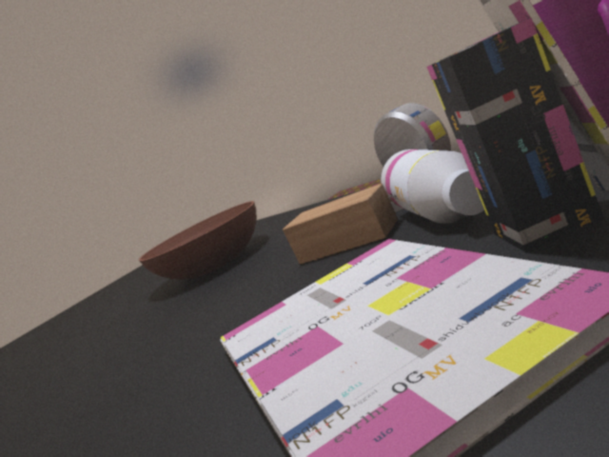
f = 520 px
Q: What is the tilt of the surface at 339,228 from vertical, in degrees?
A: 0
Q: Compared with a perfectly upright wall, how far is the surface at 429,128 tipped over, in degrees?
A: 17
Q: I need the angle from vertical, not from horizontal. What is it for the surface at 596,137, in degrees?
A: 12
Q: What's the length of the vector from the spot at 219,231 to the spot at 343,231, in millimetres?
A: 194
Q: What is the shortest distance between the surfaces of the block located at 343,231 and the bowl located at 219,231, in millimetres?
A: 123
